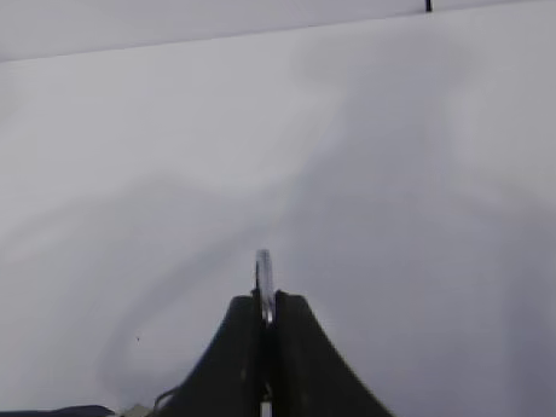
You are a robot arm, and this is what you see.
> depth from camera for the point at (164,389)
27.8 centimetres or so.
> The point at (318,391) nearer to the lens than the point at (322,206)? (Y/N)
Y.
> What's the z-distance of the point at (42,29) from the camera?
The point at (42,29) sits about 41.5 centimetres away.
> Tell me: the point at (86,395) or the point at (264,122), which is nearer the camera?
Looks like the point at (86,395).
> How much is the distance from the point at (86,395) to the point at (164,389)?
approx 3.8 centimetres
